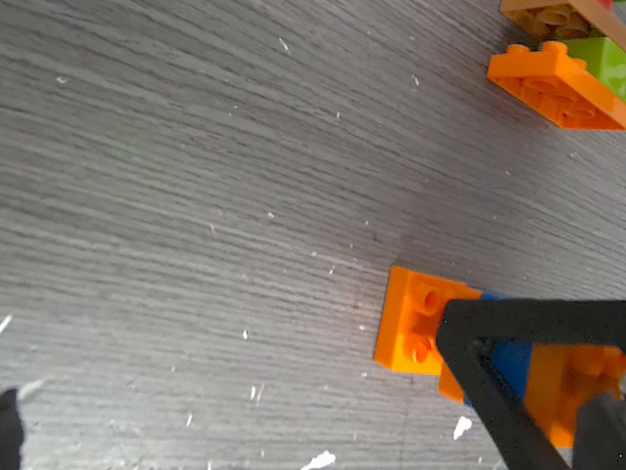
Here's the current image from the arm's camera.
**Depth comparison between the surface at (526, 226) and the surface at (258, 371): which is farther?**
the surface at (526, 226)

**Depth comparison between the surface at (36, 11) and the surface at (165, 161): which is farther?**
the surface at (165, 161)

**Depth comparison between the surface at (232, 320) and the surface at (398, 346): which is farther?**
the surface at (398, 346)

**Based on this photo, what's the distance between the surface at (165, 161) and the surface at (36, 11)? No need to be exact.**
~49 mm

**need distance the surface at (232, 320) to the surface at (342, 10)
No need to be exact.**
~100 mm

